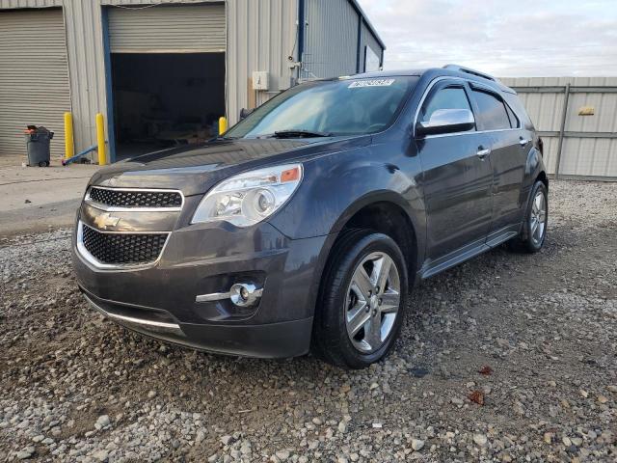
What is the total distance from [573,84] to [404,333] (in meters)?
11.4

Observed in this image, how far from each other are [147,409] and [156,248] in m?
0.79

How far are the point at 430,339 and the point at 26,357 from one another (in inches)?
96.3

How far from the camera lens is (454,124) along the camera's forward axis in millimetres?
3484

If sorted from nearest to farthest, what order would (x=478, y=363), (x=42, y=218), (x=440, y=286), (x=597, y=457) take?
(x=597, y=457)
(x=478, y=363)
(x=440, y=286)
(x=42, y=218)

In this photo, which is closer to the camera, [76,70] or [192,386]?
[192,386]

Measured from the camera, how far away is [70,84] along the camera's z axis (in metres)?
14.5

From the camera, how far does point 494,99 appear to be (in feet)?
15.5

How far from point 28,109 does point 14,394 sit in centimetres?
1540

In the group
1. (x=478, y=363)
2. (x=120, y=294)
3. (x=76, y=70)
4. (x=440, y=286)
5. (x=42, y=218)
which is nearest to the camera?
(x=120, y=294)

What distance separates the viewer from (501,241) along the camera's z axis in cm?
453

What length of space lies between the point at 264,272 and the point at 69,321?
6.27 ft

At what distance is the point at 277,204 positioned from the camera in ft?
7.80

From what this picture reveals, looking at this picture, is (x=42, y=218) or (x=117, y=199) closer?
(x=117, y=199)

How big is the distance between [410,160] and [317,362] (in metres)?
1.34

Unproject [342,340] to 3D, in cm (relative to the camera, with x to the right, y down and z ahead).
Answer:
(17, 55, 258)

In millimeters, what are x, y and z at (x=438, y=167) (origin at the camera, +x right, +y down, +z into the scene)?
(863, -427, 3404)

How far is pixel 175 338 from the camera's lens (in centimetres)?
247

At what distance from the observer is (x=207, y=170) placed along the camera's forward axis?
98.4 inches

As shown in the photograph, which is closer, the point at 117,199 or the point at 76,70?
the point at 117,199

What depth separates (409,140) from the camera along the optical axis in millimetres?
3230

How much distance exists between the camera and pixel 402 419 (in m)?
2.42

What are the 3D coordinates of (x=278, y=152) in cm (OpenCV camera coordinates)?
(-16, -42, 271)
